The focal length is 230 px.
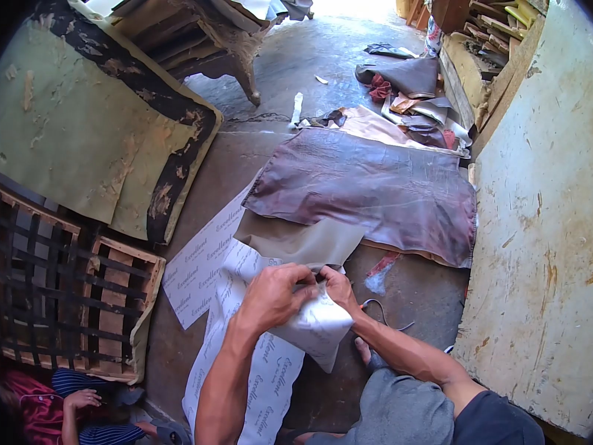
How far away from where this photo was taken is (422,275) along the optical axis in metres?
0.531

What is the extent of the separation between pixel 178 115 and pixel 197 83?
0.974 metres

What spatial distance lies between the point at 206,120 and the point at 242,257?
553 mm

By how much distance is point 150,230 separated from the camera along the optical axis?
66.1 cm

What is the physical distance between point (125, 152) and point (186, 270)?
454mm

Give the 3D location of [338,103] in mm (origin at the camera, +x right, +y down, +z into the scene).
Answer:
(186, -542, 924)

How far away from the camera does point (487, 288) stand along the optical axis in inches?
13.65

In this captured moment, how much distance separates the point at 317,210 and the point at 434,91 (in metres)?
0.852

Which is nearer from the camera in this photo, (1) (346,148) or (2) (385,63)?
(1) (346,148)

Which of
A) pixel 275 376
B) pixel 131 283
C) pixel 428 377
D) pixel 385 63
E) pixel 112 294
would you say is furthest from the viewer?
pixel 385 63

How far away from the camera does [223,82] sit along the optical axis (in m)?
1.194

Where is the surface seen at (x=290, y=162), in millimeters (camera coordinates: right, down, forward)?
(-20, -188, 701)

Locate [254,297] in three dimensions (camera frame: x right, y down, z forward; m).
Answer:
(-0.060, 0.106, 0.306)

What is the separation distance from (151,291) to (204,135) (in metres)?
0.594

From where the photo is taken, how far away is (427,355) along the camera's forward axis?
284 mm

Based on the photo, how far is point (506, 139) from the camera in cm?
33.1

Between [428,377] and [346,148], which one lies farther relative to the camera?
[346,148]

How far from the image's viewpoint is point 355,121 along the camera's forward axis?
0.854 m

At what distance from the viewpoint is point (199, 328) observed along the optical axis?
2.052ft

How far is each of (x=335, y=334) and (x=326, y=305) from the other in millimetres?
50

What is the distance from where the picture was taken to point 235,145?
79.3 cm

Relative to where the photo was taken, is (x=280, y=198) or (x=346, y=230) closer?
(x=346, y=230)

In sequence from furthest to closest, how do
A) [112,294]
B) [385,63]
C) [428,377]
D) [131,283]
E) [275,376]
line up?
1. [385,63]
2. [131,283]
3. [112,294]
4. [275,376]
5. [428,377]
